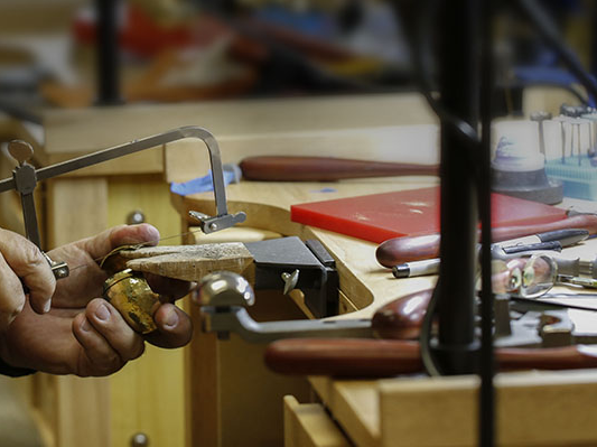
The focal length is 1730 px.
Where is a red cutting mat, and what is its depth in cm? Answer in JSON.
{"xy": [408, 214], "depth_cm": 133.2}
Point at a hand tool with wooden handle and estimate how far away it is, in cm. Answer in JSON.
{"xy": [409, 359], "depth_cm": 100.2}
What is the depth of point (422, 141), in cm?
157.9
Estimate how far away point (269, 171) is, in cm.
152.7
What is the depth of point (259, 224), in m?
1.44
